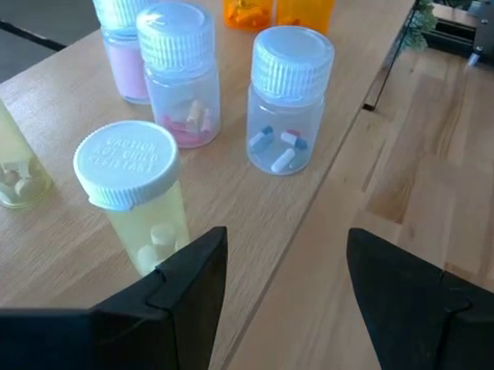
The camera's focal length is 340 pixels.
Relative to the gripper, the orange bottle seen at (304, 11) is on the right.
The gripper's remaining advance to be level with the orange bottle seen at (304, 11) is 16.5 cm.
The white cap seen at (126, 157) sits 5.7 cm from the gripper's fingertips.
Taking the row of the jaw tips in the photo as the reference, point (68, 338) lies below it.
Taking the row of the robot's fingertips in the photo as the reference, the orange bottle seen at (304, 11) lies above it.
